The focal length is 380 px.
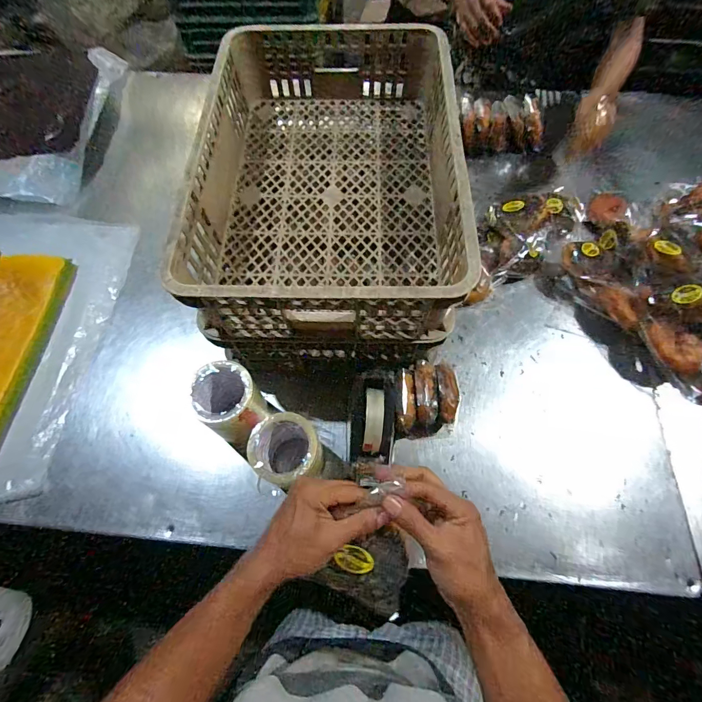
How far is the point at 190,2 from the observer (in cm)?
153.6

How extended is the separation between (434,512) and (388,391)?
0.25 meters

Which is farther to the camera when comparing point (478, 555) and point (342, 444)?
point (342, 444)

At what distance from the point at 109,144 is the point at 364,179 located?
77.4 cm

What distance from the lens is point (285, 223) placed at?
69.1cm

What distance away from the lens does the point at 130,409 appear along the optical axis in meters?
0.70

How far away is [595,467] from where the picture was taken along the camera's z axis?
630 millimetres

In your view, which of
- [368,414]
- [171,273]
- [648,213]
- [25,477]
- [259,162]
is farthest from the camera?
[648,213]

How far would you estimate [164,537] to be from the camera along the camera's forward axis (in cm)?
59.4

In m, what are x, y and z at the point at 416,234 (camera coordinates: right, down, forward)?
(0.118, -0.208, 0.672)

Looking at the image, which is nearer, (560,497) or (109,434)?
(560,497)

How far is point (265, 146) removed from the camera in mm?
779

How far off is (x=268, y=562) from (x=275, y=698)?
101 mm

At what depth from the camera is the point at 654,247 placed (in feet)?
2.21

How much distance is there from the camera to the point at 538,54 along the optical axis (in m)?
1.03

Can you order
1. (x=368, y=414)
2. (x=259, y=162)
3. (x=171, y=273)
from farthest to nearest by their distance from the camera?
1. (x=259, y=162)
2. (x=368, y=414)
3. (x=171, y=273)

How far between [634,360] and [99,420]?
990 mm

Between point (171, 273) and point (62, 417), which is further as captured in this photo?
point (62, 417)

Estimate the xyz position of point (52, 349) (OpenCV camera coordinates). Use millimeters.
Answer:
(-590, -4, 744)

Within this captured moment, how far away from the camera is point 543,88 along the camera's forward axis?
1067 mm

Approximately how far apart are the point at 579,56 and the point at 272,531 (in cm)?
134.6

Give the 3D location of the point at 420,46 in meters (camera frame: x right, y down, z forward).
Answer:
(0.144, -0.624, 0.772)

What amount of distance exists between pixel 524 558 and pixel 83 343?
2.898ft
